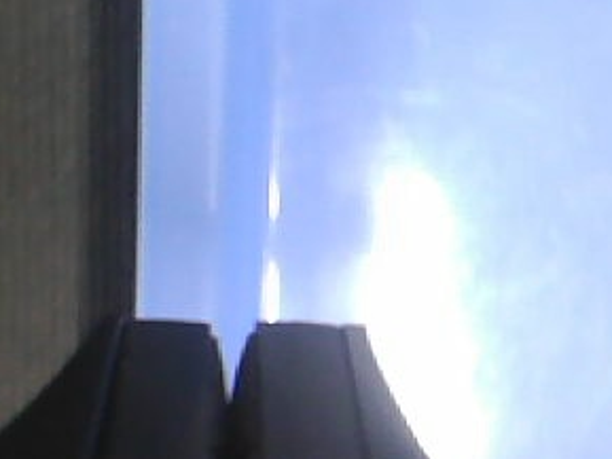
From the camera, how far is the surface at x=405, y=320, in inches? 8
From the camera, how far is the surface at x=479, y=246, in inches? 8
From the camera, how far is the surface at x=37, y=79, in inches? 8
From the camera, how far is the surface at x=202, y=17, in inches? 7
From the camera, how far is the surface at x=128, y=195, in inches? 8
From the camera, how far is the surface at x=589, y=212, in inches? 8
